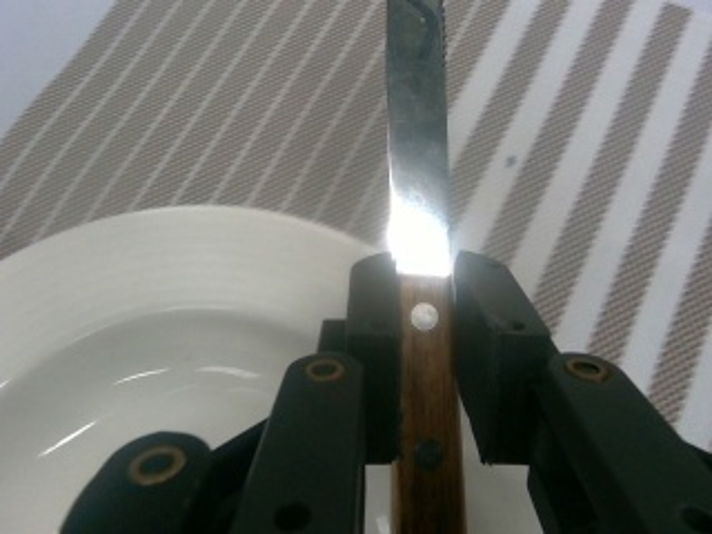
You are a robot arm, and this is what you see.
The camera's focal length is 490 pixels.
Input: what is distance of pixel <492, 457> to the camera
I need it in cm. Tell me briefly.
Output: The camera sees pixel <492, 457> at a depth of 7.6 cm.
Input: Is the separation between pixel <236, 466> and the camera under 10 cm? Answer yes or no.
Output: yes
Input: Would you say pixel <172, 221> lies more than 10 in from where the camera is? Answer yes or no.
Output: no
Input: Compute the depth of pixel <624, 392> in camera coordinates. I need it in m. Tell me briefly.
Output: The camera is separated from pixel <624, 392> by 0.064 m.
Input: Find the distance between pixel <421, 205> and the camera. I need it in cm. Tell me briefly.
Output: Along the camera's viewing axis, pixel <421, 205> is 9.4 cm out.
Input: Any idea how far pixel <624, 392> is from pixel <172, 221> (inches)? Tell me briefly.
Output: Pixel <172, 221> lies at a distance from pixel <624, 392> of about 4.9 in.
